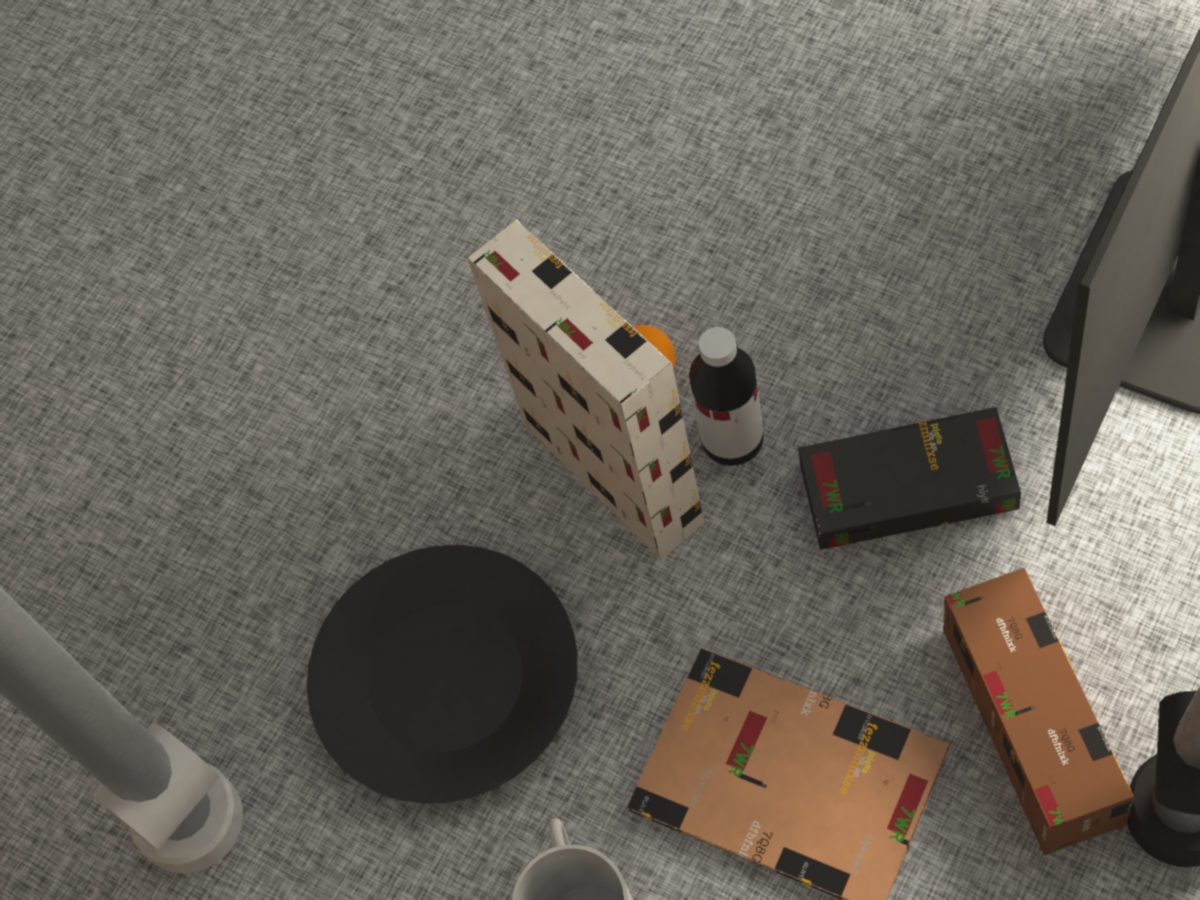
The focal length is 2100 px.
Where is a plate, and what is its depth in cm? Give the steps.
Position in the image: (442, 674)
Endpoints: (308, 674), (577, 674)
Apparent span = 577 - 308 = 269 px
True span ≈ 23.3 cm
Depth = focal length × true span / apparent span = 2100 × 23.3 / 269 = 181.9 cm
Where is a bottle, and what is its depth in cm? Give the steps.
Position in the image: (726, 399)
Endpoints: (693, 401), (757, 391)
Apparent span = √((757 - 693)² + (401 - 391)²) = 65 px
True span ≈ 5.5 cm
Depth = focal length × true span / apparent span = 2100 × 5.5 / 65 = 177.7 cm
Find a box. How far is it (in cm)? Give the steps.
Position in the image: (1036, 712)
Endpoints: (980, 583), (1093, 837)
Apparent span = √((1093 - 980)² + (837 - 583)²) = 278 px
True span ≈ 21.7 cm
Depth = focal length × true span / apparent span = 2100 × 21.7 / 278 = 163.9 cm
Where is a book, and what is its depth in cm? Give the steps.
Position in the image: (789, 779)
Endpoints: (664, 727), (915, 829)
Apparent span = √((915 - 664)² + (829 - 727)²) = 271 px
True span ≈ 22.1 cm
Depth = focal length × true span / apparent span = 2100 × 22.1 / 271 = 171.3 cm
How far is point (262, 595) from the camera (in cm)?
186.5
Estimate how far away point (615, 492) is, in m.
1.794
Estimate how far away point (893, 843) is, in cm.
167.8
